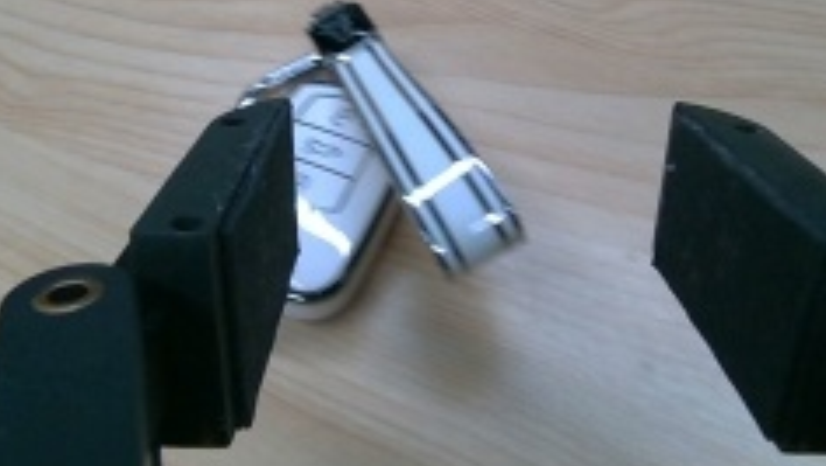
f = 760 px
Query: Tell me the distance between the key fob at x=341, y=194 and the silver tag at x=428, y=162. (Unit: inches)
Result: Around 1.3 inches.
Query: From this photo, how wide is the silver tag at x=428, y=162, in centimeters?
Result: Around 1.5 centimeters.
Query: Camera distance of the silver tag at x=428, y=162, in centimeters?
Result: Around 15.1 centimeters.
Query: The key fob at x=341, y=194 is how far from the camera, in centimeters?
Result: Around 17.7 centimeters.
